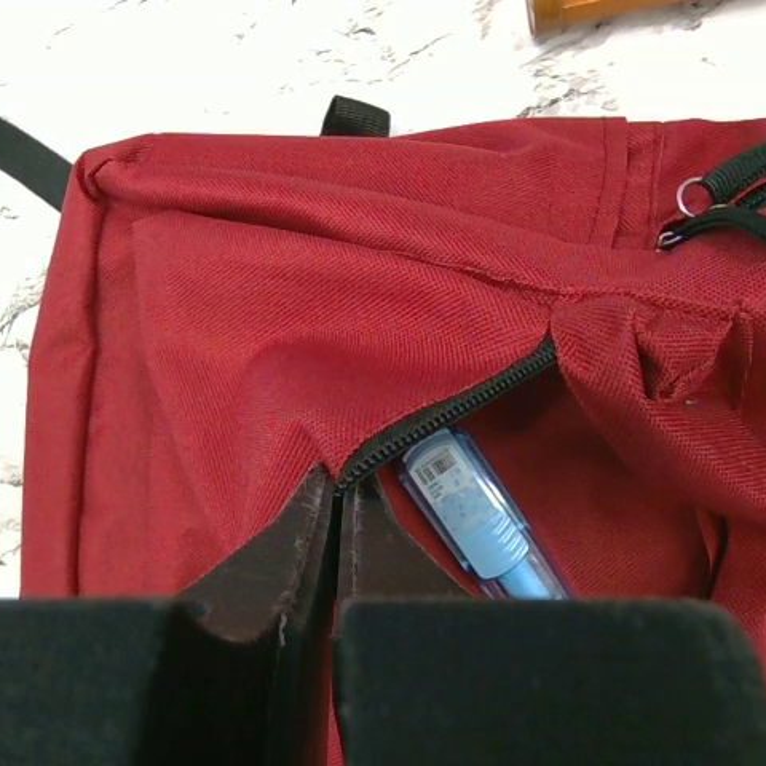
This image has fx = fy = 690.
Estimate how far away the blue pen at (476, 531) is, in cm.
22.1
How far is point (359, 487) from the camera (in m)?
0.126
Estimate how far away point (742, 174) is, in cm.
17.9
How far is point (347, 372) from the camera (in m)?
0.170
